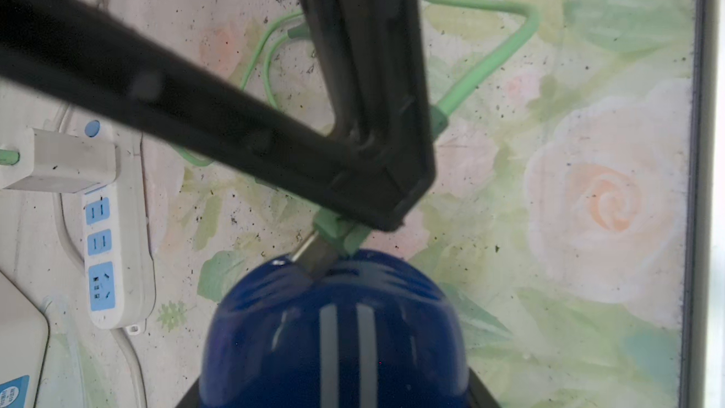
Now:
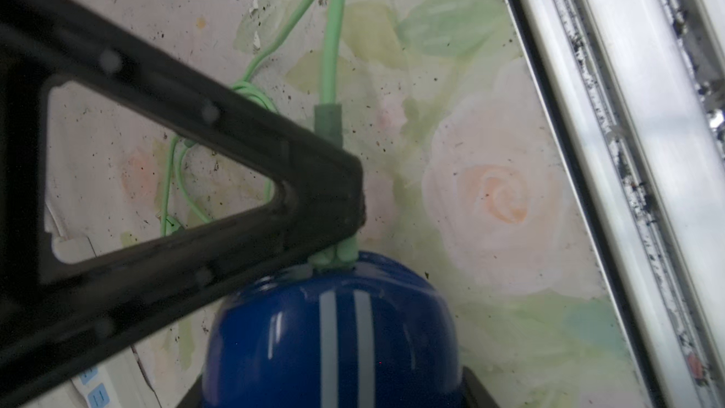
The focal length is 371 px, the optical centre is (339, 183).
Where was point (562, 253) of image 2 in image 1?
[649, 276]
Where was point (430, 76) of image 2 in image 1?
[582, 63]
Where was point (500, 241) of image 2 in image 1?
[588, 244]
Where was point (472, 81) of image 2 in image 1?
[625, 84]
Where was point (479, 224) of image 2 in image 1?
[573, 220]
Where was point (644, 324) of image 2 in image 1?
[704, 369]
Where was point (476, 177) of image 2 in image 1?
[589, 175]
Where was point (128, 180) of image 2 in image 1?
[206, 48]
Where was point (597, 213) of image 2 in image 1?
[701, 253]
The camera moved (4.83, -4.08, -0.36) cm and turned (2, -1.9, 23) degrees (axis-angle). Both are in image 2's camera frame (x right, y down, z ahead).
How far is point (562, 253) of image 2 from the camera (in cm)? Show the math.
In image 1: (649, 276)
Lens distortion: small
With the camera's turn undone = (649, 276) rotated by (-2, 1.9, -23) degrees = (686, 157)
Parallax in x = 686 − 562 = 124 px
Pixels from centre = 686 − 339 = 347 px
Depth = (focal length × move right − pixels from centre × move ahead) / parallax = (371 × 4.83 − 347 × (-0.36)) / 124 = (1791.93 − (-124.92)) / 124 = 1916.85 / 124 = 15.5 cm
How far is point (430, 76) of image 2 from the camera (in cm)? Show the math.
In image 1: (582, 63)
Lens distortion: small, but non-square pixels can throw off triangulation
Depth ≈ 17.8 cm
